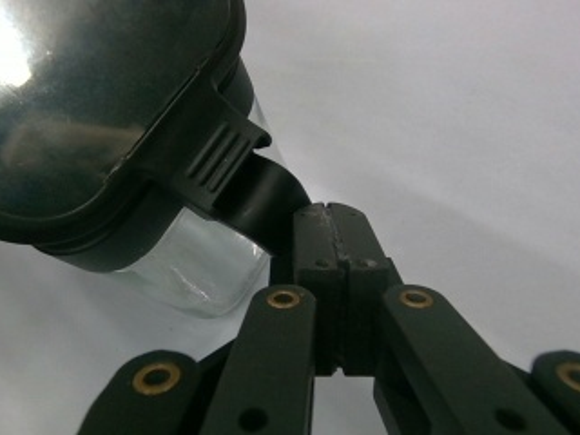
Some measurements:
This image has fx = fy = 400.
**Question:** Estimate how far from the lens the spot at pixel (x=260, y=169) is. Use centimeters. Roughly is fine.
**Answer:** Depth: 9 cm.

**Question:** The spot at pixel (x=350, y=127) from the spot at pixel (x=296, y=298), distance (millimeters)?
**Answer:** 131 mm or so.

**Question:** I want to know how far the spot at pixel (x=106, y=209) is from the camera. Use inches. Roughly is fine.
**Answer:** The spot at pixel (x=106, y=209) sits about 4 in away.

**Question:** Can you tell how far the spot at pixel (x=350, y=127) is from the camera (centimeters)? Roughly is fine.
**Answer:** 18 cm, roughly.

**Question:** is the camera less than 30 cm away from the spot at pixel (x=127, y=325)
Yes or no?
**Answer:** Yes.

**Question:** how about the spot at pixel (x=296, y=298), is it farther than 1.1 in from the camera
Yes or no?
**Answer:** Yes.

